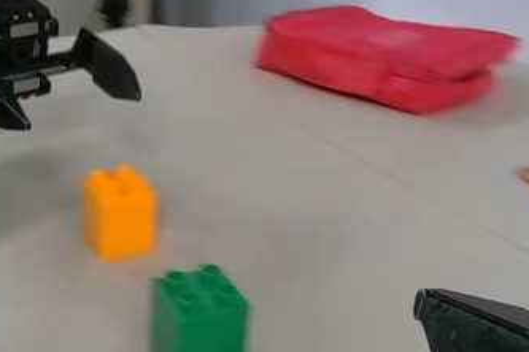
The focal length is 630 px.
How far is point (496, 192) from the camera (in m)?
0.423
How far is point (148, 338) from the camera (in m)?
0.280
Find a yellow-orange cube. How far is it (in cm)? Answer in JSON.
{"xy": [119, 200], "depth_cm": 32.4}
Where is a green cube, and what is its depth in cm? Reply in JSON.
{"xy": [197, 309], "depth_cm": 23.6}
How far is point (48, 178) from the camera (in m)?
0.422
